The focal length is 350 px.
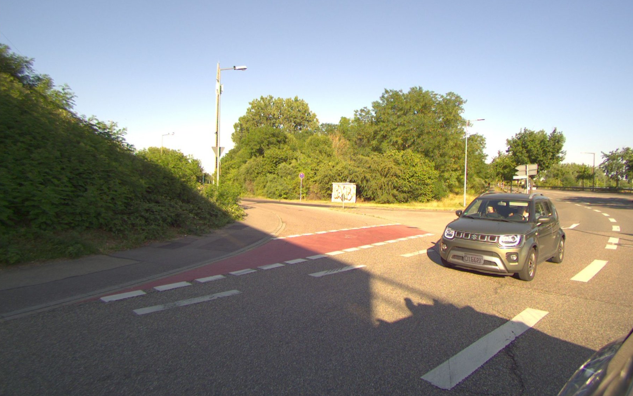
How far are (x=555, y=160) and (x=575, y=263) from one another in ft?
122

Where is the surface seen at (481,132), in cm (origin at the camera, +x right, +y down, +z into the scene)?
(2289, -870, 4838)

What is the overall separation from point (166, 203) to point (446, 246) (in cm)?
865

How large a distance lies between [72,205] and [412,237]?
945 centimetres

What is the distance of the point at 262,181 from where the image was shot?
43.8m

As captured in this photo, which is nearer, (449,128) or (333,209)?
(333,209)

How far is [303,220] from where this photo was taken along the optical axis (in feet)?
52.4

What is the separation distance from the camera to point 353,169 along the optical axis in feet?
120

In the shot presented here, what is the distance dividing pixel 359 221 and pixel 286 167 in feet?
90.7

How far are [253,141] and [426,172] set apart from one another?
994 inches

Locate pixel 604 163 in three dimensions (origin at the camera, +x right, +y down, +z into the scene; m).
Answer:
(59.59, -6.80, 72.81)

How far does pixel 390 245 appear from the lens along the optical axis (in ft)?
32.3

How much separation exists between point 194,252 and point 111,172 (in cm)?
436

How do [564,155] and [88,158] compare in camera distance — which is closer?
[88,158]

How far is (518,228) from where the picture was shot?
6.36 meters

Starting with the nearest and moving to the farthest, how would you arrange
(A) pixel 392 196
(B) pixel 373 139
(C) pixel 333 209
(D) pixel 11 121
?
1. (D) pixel 11 121
2. (C) pixel 333 209
3. (A) pixel 392 196
4. (B) pixel 373 139

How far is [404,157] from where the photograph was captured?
36.6 meters

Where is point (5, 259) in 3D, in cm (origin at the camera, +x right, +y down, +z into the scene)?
(-548, 105, 607)

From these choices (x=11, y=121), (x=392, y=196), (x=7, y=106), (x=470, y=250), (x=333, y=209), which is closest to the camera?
(x=470, y=250)

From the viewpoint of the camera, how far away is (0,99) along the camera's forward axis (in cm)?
912

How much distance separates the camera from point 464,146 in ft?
141

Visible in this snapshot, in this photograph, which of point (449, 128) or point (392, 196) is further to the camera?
point (449, 128)

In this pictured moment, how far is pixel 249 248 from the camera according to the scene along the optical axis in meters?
8.95
